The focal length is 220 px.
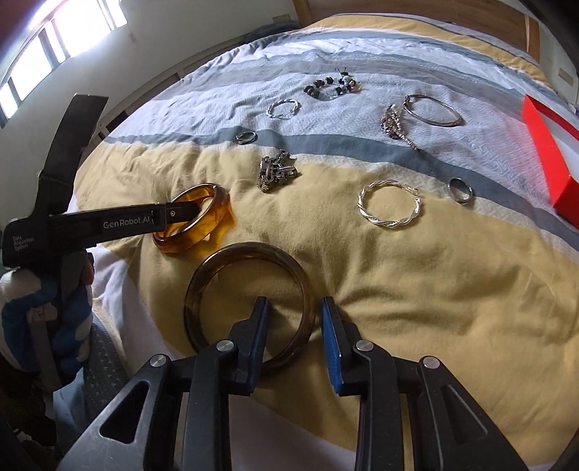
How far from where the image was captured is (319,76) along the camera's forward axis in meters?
0.27

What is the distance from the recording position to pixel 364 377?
0.211 ft

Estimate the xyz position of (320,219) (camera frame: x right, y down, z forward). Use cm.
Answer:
(1.6, -1.6, 13.0)

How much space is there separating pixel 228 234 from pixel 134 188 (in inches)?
8.02

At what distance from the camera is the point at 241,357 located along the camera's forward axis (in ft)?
0.24

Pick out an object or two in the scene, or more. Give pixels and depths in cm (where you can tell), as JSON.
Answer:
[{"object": "thin silver bangle", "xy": [432, 110]}, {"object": "sparkly chain", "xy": [394, 124]}, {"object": "twisted silver hoop", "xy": [390, 208]}, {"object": "striped quilt", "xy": [416, 290], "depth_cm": 9.6}, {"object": "red box", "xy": [546, 155]}, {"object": "beaded bracelet", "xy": [331, 86]}]

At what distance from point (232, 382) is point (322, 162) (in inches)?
5.95

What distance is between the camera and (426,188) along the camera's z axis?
0.13 m

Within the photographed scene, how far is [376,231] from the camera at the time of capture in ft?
0.39

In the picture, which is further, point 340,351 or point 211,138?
point 211,138

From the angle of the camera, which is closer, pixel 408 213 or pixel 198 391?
pixel 198 391

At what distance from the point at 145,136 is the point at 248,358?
46.5 cm

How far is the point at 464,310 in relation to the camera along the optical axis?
8.6cm

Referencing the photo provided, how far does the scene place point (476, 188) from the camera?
0.12 metres

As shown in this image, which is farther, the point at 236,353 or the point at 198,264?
the point at 198,264

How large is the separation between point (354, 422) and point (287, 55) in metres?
0.73

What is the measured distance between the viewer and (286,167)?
164 millimetres

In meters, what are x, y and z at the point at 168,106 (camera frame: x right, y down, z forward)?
(-0.314, -0.348, 0.408)
